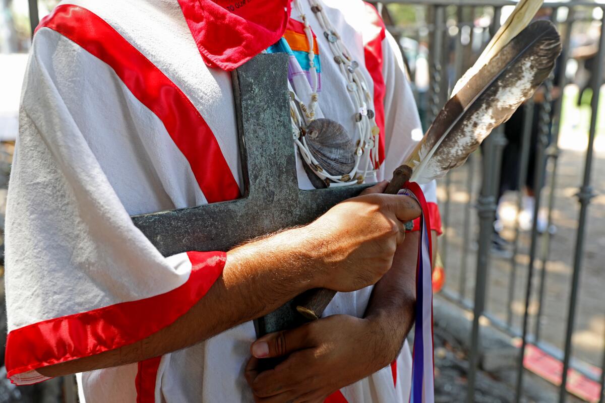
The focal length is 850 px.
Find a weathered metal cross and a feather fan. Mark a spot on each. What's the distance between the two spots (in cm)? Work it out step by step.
Weathered metal cross: pixel (260, 181), depth ≈ 93.8 cm
Feather fan: pixel (474, 111), depth ≈ 97.9 cm
Gap across the image ≈ 25.8 cm
Depth gap = 97.9 − 93.8 = 4.1 cm
Total distance = √(gap across the image² + depth gap²) = √(25.8² + 4.1²) = 26.1 cm
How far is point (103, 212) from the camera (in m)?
0.826
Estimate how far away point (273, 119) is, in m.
0.947
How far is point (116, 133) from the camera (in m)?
0.887
